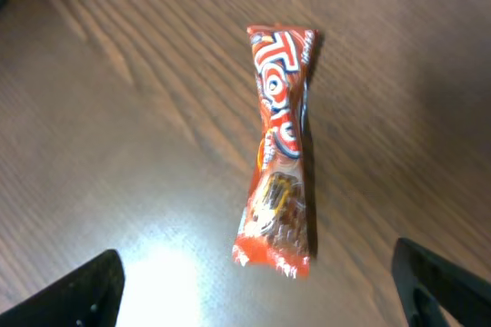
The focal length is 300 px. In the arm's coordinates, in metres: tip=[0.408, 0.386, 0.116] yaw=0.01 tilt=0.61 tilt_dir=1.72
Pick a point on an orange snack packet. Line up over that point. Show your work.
Orange snack packet: pixel (272, 236)
Spot straight below the gripper: (265, 242)
Error right in the picture ≈ 0.004 m
Error up in the picture ≈ 0.004 m
Picture right, in the arm's axes = (cos(yaw), sin(yaw)) = (cos(0.01), sin(0.01)) = (1.000, 0.010)
Picture up, in the arm's axes = (-sin(yaw), cos(yaw)) = (-0.010, 1.000)
Move = error right * picture right + error up * picture up = 0.004 * (1.000, 0.010) + 0.004 * (-0.010, 1.000) = (0.004, 0.004) m
New position = tip + move = (0.408, 0.386) + (0.004, 0.004) = (0.412, 0.390) m
Length of the move = sqrt(0.004^2 + 0.004^2) = 0.006 m
Lined up before the move (within 0.02 m)? 0.006 < 0.02, so yes
